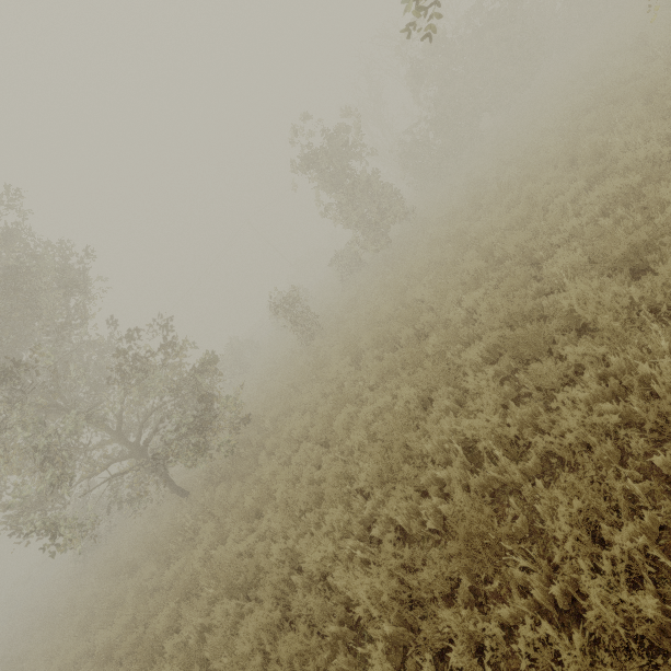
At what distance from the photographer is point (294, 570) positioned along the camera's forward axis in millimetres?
6026

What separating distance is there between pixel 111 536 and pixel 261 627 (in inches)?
797

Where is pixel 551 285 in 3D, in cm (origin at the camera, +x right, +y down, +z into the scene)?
(376, -88, 609)

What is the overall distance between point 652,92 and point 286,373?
1461cm

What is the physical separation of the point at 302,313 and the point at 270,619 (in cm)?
1290

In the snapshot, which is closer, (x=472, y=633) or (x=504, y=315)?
(x=472, y=633)

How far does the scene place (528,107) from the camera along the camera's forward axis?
17.9 m

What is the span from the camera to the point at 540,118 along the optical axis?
14166 millimetres

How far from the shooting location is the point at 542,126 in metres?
13.4

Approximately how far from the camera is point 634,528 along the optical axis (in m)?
2.77

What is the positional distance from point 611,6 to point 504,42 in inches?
273

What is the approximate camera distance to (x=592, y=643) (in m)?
2.71

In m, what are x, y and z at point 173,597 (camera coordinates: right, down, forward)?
(-3.50, 5.65, 7.61)

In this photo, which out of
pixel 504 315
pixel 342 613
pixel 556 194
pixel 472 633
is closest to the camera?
pixel 472 633

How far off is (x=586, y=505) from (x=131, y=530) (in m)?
20.5

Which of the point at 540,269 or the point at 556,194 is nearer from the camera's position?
the point at 540,269

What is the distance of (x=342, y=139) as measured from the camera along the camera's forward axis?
15.5 metres

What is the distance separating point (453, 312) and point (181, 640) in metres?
8.57

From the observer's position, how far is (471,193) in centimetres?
1349

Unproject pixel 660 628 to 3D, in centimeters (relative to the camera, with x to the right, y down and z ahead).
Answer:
(220, 198, 237)

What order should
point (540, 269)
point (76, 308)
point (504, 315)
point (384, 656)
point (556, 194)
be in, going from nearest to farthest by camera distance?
point (384, 656)
point (504, 315)
point (540, 269)
point (556, 194)
point (76, 308)

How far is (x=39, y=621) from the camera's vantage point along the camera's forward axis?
56.1 feet

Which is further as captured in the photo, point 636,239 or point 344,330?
point 344,330
